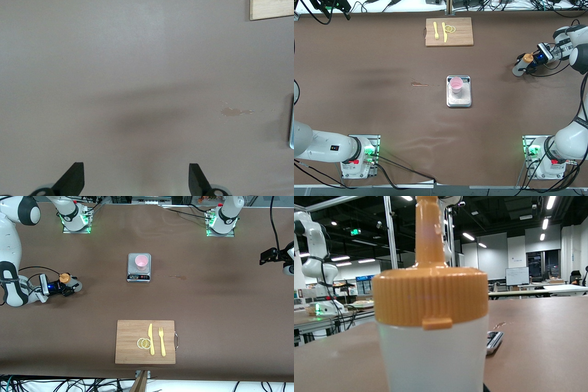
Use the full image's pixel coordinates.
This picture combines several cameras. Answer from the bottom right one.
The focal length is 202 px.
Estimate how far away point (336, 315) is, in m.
1.47
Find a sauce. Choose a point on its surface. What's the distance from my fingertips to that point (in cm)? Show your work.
Where the fingertips would meet: at (448, 385), depth ≈ 16.4 cm
Sauce: at (432, 358), depth ≈ 7.9 cm
Forward = object depth − fingertip depth = 7.9 − 16.4 = -8.5 cm
Right of the fingertips ≈ -0.1 cm
Down from the fingertips ≈ -4.2 cm
Straight-line distance = √(forward² + right² + down²) = √((-8.5)² + (-0.1)² + (-4.2)²) = 9.5 cm
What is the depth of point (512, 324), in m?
0.73
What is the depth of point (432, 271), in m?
0.08
